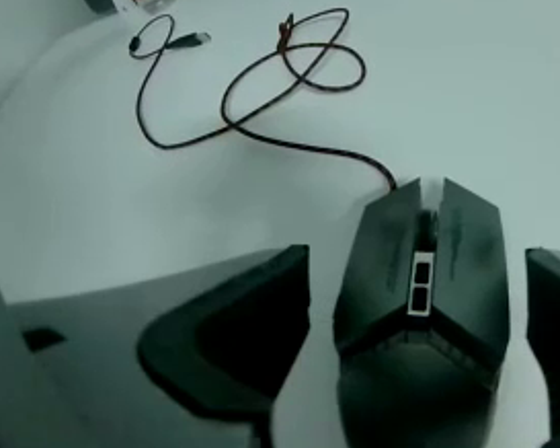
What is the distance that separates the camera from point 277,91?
0.226 m

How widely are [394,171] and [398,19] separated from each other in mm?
151

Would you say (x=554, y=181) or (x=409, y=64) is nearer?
(x=554, y=181)

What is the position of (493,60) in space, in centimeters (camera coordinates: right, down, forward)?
(13.6, -10.1, 14.9)

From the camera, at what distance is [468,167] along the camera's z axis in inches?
5.40

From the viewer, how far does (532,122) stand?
12.5cm

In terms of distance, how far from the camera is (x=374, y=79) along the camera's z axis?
0.190 meters

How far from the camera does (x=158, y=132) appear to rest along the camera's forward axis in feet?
0.887

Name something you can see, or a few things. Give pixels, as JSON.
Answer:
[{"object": "mouse", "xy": [419, 303]}]

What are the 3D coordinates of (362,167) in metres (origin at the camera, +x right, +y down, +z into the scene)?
(0.044, -0.029, 0.167)

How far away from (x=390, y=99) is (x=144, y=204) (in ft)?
0.611

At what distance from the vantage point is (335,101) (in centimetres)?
19.6

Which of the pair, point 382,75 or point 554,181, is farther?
point 382,75

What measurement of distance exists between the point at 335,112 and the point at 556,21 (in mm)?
191

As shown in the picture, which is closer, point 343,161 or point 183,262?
point 343,161

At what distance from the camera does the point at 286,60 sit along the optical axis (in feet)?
0.768

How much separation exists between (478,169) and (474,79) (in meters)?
0.070

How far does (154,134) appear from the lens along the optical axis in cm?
27.2
